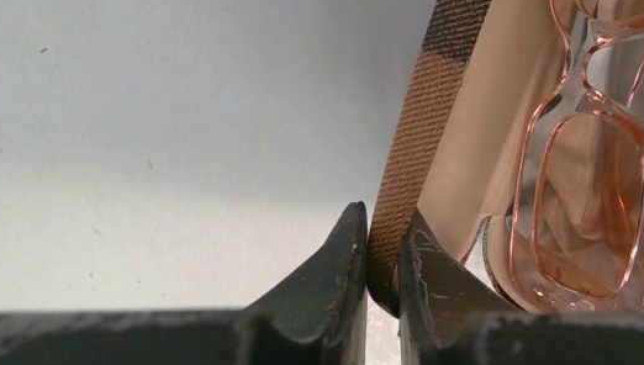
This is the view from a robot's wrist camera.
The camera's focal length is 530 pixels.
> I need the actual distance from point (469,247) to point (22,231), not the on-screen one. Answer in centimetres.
17.2 cm
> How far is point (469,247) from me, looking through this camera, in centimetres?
16.5 cm
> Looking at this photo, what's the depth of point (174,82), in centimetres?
19.6 cm
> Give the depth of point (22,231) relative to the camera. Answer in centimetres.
22.3 cm
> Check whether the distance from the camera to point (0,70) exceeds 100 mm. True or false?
True
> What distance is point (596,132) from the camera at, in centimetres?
15.3 cm
